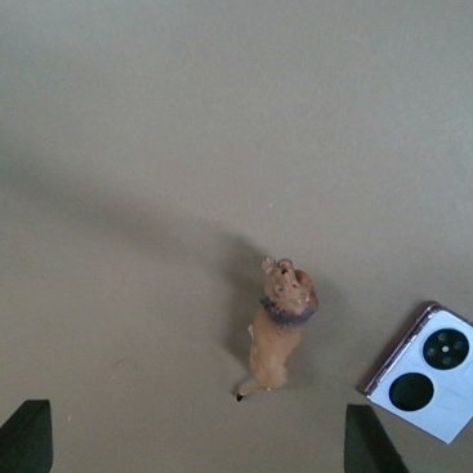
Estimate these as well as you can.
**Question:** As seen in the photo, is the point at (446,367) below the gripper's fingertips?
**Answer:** No.

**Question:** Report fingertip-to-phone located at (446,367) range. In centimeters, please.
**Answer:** Looks like 24.8 cm.

